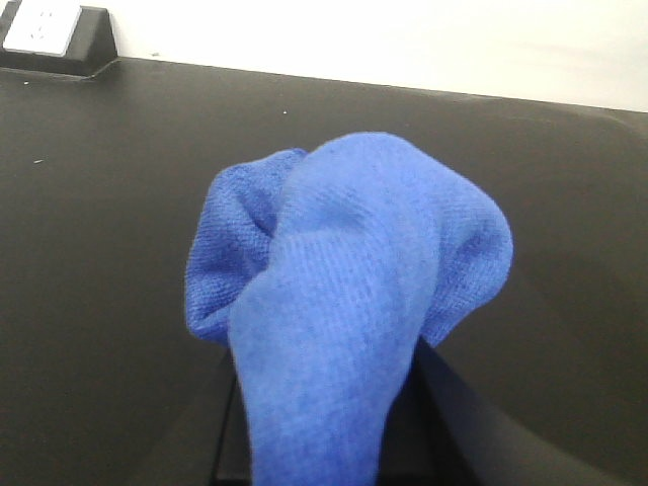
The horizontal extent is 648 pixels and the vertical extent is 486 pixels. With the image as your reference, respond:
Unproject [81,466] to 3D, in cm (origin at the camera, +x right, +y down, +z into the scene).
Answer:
(-12.8, 12.9, 27.0)

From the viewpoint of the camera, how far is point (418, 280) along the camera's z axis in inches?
3.79

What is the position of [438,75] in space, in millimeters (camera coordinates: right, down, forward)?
(172, -219, 734)

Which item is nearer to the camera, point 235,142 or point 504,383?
point 504,383

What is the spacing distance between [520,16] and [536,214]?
32.5 cm

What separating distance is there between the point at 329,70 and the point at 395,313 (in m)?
0.702

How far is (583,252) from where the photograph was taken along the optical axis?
45.4 centimetres

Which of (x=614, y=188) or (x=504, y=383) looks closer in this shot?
(x=504, y=383)

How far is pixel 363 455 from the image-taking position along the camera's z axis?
0.077 m

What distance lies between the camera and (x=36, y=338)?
0.336 meters

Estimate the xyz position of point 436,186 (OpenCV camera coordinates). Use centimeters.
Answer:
(2.6, -0.9, 11.2)

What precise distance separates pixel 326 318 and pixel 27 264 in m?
0.386

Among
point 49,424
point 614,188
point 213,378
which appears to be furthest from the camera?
point 614,188

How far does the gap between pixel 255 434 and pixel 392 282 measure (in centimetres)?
3.4

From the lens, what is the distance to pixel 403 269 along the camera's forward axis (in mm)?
92

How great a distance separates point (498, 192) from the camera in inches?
20.87

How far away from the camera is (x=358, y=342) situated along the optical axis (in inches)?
3.24

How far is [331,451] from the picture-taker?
0.245ft

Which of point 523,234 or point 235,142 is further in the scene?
point 235,142

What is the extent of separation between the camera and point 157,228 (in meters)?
0.440

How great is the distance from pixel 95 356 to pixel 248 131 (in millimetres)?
345

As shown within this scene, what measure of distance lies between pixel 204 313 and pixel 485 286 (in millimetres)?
70

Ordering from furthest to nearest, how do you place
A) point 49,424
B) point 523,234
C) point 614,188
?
point 614,188 > point 523,234 > point 49,424
